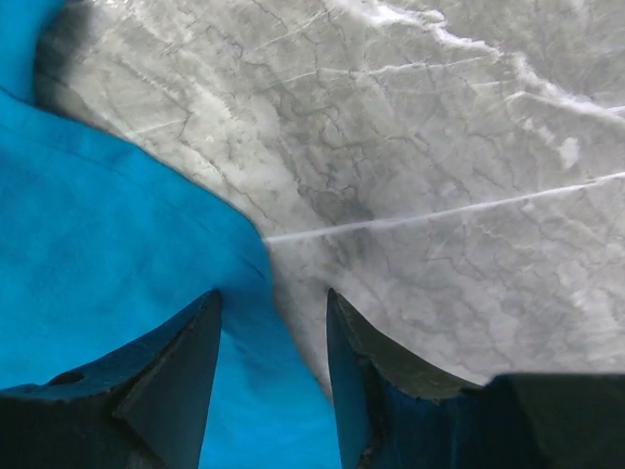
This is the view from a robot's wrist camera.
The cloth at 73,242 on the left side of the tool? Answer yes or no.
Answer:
Yes
